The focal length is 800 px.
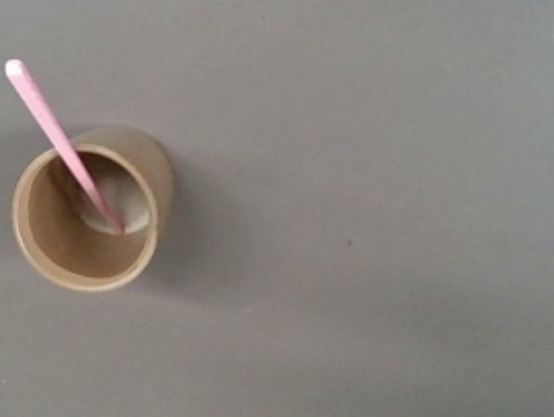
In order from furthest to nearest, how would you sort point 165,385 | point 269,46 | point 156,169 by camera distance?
point 165,385, point 269,46, point 156,169

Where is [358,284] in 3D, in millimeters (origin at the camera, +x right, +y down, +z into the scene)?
(56, 53, 573)

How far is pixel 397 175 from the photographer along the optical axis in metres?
0.560

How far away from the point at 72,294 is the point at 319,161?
0.198 meters

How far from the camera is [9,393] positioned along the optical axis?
0.571m

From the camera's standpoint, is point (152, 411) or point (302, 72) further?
point (152, 411)

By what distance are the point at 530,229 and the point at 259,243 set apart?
0.189 m

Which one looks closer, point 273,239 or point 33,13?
point 33,13

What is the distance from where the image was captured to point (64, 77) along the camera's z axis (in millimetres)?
531

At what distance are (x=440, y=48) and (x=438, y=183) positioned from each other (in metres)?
0.093

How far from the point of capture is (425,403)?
0.594m

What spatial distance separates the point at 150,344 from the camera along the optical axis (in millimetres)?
571

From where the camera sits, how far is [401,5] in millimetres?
538

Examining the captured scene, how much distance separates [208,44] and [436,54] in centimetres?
15.4

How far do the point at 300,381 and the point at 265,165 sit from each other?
0.522ft

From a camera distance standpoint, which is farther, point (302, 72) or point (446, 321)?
point (446, 321)

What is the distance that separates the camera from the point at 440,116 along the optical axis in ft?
1.819

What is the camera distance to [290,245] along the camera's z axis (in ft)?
1.851

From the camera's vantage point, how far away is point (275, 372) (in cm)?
58.2

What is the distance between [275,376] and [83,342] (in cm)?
14.1

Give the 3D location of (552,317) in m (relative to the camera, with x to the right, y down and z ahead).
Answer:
(0.193, 0.076, 0.588)

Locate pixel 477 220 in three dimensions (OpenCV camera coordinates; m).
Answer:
(0.137, 0.008, 0.570)

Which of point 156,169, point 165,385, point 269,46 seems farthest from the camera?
point 165,385
